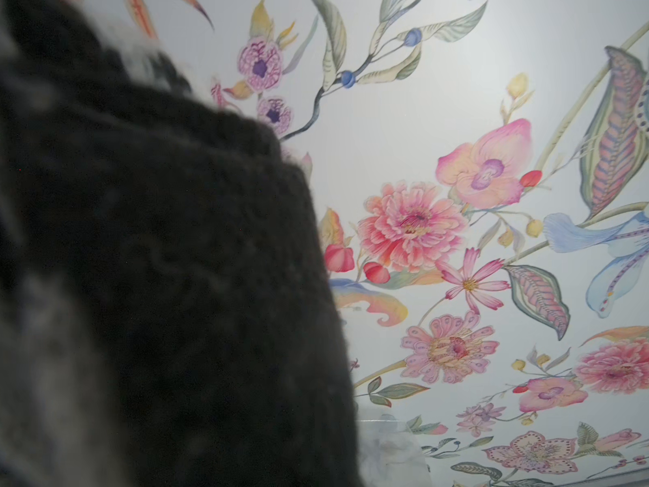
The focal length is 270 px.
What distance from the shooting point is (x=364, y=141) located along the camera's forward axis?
0.880 ft

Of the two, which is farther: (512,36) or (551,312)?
(551,312)

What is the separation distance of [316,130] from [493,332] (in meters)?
0.363

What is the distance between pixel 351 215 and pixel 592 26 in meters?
0.235

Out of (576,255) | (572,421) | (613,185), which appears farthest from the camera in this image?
(572,421)

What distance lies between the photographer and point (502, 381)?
471mm

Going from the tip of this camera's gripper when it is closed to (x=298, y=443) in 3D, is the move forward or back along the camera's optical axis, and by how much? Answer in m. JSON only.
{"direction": "back", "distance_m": 0.037}

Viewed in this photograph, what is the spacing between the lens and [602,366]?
45.0cm

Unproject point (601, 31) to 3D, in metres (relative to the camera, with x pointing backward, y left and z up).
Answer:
(-0.234, -0.216, 0.157)

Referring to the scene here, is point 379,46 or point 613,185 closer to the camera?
point 379,46

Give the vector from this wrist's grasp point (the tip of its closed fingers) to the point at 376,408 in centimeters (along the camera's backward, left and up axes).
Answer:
(-41.4, -10.0, -22.9)

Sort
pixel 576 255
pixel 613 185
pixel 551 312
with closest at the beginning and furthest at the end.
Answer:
pixel 613 185, pixel 576 255, pixel 551 312

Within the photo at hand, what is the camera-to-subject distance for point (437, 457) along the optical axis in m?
0.600

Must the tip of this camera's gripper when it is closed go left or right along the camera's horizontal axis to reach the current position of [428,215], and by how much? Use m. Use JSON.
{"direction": "right", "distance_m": 0.122}

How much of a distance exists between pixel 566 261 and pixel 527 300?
0.204ft

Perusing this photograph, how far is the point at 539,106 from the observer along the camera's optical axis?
0.857ft

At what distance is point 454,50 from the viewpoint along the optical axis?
0.234 meters

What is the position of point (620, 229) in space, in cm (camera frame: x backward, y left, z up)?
(-33.0, -32.0, 1.5)

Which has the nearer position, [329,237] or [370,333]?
[329,237]

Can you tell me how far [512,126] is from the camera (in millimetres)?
269

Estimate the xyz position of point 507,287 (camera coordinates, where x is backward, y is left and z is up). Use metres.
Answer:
(-0.372, -0.230, -0.052)

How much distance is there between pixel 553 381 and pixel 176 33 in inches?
25.88

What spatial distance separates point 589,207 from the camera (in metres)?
0.316

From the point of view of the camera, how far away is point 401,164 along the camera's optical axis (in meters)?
0.282

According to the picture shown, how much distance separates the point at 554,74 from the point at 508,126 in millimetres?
46

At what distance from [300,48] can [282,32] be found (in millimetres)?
18

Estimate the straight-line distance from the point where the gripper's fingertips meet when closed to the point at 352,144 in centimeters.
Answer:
22.5
